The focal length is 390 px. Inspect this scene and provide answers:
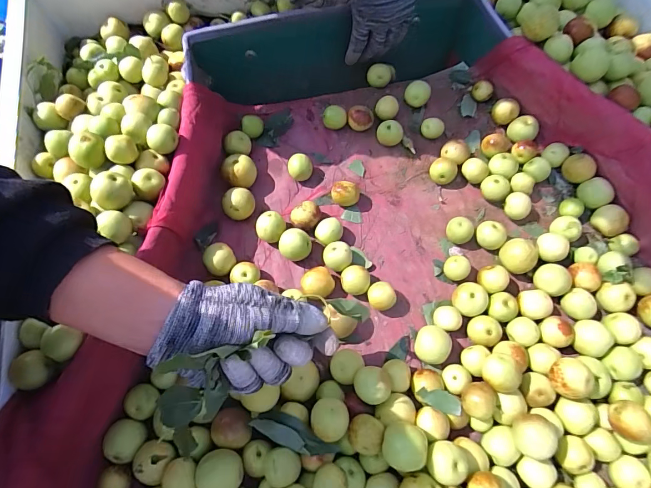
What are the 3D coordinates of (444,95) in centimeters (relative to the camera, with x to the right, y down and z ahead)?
(16.5, -20.6, 53.9)

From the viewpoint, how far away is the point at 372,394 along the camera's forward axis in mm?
355

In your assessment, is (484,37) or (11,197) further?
(484,37)

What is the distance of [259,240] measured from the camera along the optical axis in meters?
0.464

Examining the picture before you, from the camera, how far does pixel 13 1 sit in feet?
1.687

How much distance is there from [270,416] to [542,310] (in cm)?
29.5

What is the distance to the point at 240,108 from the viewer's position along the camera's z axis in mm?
528

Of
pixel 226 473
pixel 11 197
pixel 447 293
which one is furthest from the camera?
pixel 447 293

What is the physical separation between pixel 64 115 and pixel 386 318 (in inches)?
17.19

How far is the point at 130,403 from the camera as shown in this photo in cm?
37.4

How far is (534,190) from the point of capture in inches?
18.59

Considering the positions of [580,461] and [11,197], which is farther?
[580,461]

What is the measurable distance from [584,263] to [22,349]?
56.6 centimetres

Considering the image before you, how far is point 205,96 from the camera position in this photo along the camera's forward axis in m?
0.461

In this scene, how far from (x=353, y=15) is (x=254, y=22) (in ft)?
0.414

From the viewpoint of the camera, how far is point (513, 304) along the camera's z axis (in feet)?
1.335

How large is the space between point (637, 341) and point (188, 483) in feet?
1.480

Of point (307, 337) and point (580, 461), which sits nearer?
point (307, 337)

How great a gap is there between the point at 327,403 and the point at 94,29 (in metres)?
0.621

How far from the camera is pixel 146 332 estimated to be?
0.258m

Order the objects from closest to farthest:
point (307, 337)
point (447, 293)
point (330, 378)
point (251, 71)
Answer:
point (307, 337)
point (330, 378)
point (447, 293)
point (251, 71)

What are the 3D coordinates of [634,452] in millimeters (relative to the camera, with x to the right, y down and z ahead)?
(286, 193, 359)

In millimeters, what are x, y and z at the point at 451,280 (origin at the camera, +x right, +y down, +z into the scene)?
(142, 41, 438)
